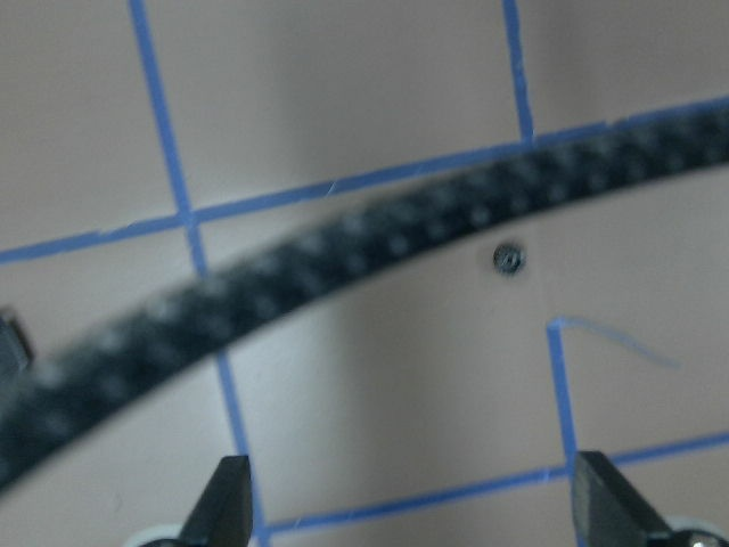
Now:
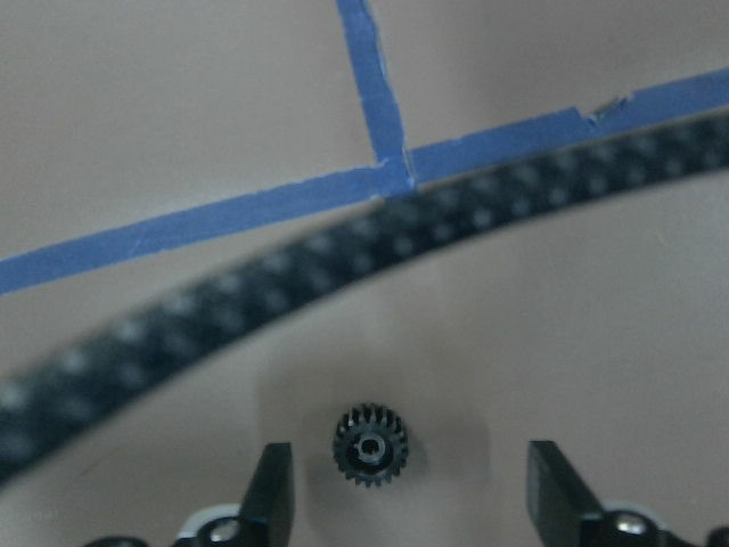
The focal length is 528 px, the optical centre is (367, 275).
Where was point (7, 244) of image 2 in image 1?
[362, 168]
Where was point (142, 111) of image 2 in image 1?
[425, 116]
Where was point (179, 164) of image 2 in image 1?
[438, 139]
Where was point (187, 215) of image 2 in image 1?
[439, 160]
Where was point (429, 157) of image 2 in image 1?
[542, 141]
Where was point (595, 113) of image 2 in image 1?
[612, 126]
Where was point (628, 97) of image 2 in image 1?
[626, 118]
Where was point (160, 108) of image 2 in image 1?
[432, 115]
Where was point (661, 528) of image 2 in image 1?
on the gripper
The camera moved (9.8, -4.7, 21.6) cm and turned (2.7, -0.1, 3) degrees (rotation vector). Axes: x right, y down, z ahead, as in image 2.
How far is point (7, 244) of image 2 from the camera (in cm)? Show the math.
In image 1: (362, 168)
Lens distortion: small
Without the rotation = (362, 168) rotated by (-2.7, 0.1, -3) degrees = (358, 194)
Disparity in x = 358 - 7 = 351 px
Pixels from centre = 358 - 367 = -9 px
Depth = (focal length * move right - pixels from centre * move ahead) / disparity = (528 * 9.8 - (-9) * 21.6) / 351 = (5174.4 - (-194.4)) / 351 = 5368.8 / 351 = 15.3 cm
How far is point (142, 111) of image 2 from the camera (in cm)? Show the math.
In image 1: (425, 116)
Lens distortion: small
Without the rotation = (425, 116) rotated by (-2.7, 0.1, -3) degrees = (418, 140)
Disparity in x = 418 - 142 = 276 px
Pixels from centre = 418 - 367 = 51 px
Depth = (focal length * move right - pixels from centre * move ahead) / disparity = (528 * 9.8 - 51 * 21.6) / 276 = (5174.4 - 1101.6) / 276 = 4072.8 / 276 = 14.8 cm
